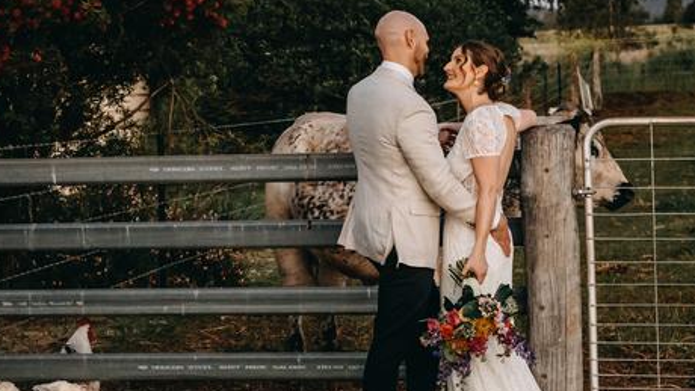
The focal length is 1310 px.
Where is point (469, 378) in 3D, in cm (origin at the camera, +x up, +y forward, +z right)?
(-84, 598, 56)

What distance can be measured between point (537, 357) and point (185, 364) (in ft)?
5.77

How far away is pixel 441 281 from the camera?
19.9 ft

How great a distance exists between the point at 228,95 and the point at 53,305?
1504 centimetres

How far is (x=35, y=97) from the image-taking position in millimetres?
9502

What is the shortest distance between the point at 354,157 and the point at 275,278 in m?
6.38

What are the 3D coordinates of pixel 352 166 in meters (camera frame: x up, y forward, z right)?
(0.14, 6.56, 0.03)

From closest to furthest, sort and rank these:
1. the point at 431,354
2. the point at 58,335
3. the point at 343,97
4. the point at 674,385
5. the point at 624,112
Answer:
1. the point at 431,354
2. the point at 674,385
3. the point at 58,335
4. the point at 343,97
5. the point at 624,112

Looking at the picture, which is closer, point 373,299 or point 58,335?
point 373,299

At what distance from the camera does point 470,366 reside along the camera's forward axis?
5.93 meters

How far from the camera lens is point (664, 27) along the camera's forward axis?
66874mm

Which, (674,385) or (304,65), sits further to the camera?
(304,65)

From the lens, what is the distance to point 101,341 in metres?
9.95

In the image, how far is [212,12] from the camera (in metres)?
9.68

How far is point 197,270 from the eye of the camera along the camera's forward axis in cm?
1173

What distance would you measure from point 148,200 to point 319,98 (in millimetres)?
9282

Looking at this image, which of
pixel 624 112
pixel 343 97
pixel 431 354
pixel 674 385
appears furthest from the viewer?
pixel 624 112

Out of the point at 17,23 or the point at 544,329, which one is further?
the point at 17,23

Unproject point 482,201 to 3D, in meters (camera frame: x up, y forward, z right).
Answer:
(-0.03, 5.80, 0.60)

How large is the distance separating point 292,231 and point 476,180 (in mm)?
1136

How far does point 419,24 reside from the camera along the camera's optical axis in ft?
19.0

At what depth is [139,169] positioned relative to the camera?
6.61 meters

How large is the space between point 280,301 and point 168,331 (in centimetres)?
394
